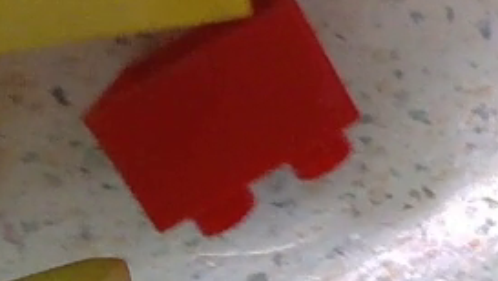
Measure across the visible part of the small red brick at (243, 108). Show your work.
Physical size ≈ 3.1 cm
Edge pixels: (123, 178), (329, 60)
Size in the image = √((329 − 123)² + (178 − 60)²) = 237 px
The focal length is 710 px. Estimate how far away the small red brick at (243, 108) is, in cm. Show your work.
Distance = focal length × physical size ÷ size in the image = 710 × 3.1 ÷ 237 = 9.3 cm
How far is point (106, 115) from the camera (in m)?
0.092
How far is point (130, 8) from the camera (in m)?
0.089
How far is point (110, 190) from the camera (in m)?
0.124
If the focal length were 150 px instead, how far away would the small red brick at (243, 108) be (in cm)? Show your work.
Distance = focal length × physical size ÷ size in the image = 150 × 3.1 ÷ 237 = 2.0 cm
